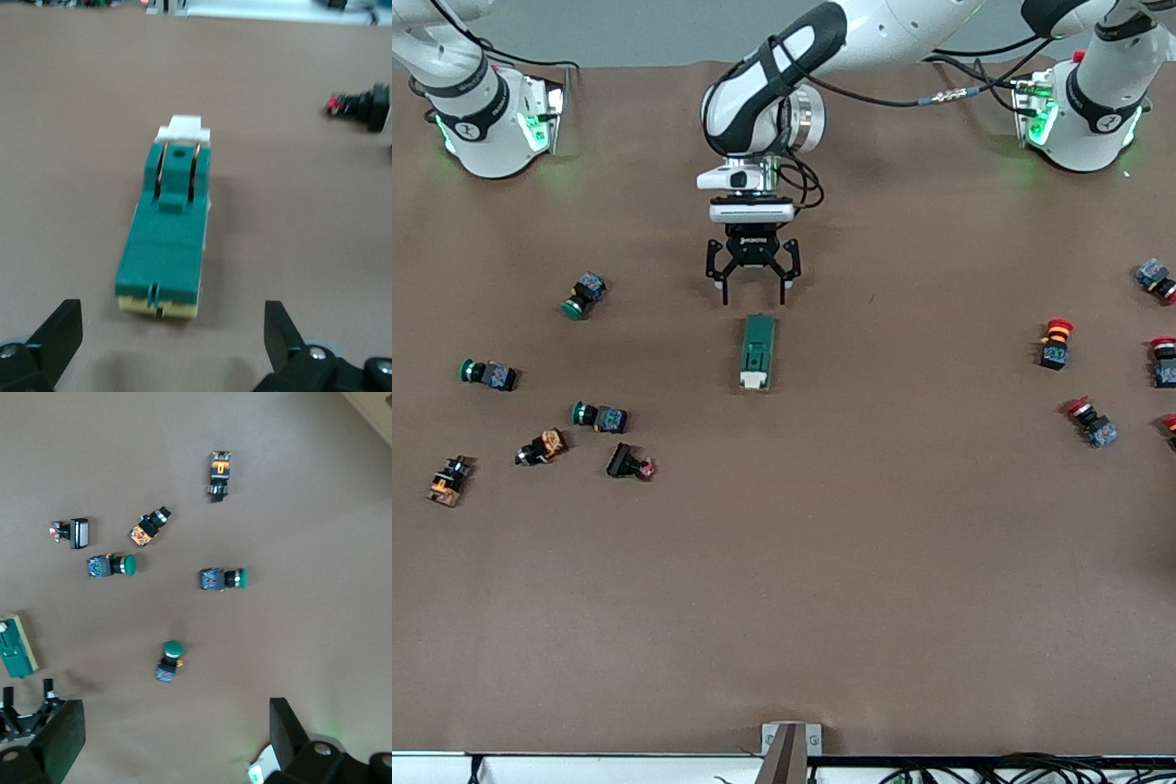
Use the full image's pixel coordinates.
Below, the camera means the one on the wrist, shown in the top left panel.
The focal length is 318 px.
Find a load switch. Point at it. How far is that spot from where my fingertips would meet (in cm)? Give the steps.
Where the fingertips would meet: at (172, 319), depth ≈ 16.4 cm
Load switch: at (168, 230), depth ≈ 18.4 cm
Ahead = object depth - fingertip depth = 18.4 - 16.4 = 2.0 cm
Right of the fingertips ≈ -0.4 cm
Down from the fingertips ≈ -4.4 cm
Total distance = √(ahead² + right² + down²) = √(2.0² + (-0.4)² + (-4.4)²) = 4.8 cm
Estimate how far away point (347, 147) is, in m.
0.31
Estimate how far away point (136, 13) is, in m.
0.62
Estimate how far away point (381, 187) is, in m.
0.27
